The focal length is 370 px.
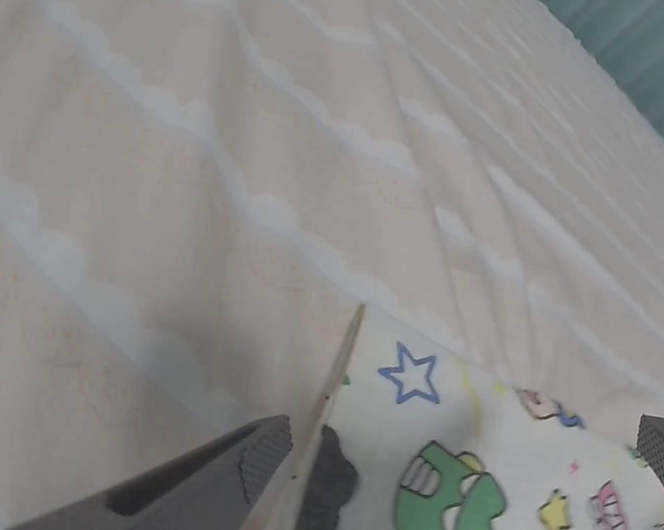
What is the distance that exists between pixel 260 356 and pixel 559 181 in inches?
12.40

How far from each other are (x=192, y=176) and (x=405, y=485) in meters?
0.145

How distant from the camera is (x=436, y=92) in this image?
26.8 cm

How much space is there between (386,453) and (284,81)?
0.192 m

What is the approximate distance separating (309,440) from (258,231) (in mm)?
83

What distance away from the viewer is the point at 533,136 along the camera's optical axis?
0.323m

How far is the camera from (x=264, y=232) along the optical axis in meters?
0.160

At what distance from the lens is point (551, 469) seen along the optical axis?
0.139 m

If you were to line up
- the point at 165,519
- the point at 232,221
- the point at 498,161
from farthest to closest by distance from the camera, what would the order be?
the point at 498,161, the point at 232,221, the point at 165,519

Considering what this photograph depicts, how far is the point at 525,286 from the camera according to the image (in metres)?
0.213

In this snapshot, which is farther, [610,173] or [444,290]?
[610,173]

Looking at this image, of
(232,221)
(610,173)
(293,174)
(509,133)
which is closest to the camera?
(232,221)

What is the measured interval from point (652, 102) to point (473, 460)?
5.101 feet

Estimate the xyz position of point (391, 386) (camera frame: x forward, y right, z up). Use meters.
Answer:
(0.139, 0.021, -0.047)

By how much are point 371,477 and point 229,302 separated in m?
0.080

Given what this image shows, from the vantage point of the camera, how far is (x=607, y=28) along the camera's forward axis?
855 millimetres

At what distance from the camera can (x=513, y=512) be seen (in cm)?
12.5

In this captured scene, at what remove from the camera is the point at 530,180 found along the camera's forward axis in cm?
28.0

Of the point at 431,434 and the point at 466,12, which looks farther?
the point at 466,12

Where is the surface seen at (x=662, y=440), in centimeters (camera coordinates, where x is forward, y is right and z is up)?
(6.1, 7.6, -4.7)

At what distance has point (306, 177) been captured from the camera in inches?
7.13

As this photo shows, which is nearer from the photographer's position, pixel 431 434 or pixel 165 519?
pixel 165 519

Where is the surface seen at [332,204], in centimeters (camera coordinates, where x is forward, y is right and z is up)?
(18.0, -0.1, 2.9)
